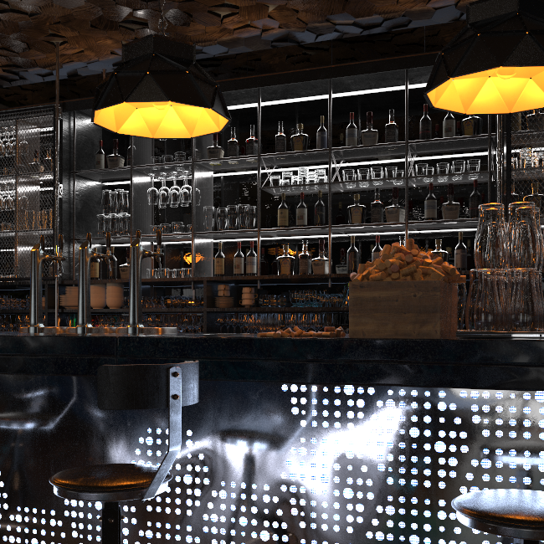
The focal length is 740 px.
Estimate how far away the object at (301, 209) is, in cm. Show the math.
Opposite edges: (302, 192), (302, 226)
Real size ≈ 26.5 cm
Size in the image = 226 − 192 = 34 px
Depth = focal length × real size ÷ size in the image = 740 × 26.5 ÷ 34 = 576.8 cm
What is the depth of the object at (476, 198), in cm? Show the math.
Opposite edges: (477, 180), (470, 217)
Real size ≈ 26.9 cm
Size in the image = √((477 − 470)² + (217 − 180)²) = 38 px
Depth = focal length × real size ÷ size in the image = 740 × 26.9 ÷ 38 = 523.8 cm
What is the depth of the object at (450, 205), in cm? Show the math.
Opposite edges: (450, 183), (450, 220)
Real size ≈ 26.2 cm
Size in the image = 220 − 183 = 37 px
Depth = focal length × real size ÷ size in the image = 740 × 26.2 ÷ 37 = 524.0 cm
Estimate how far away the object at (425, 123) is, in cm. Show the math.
Opposite edges: (425, 103), (425, 140)
Real size ≈ 26.5 cm
Size in the image = 140 − 103 = 37 px
Depth = focal length × real size ÷ size in the image = 740 × 26.5 ÷ 37 = 530.0 cm
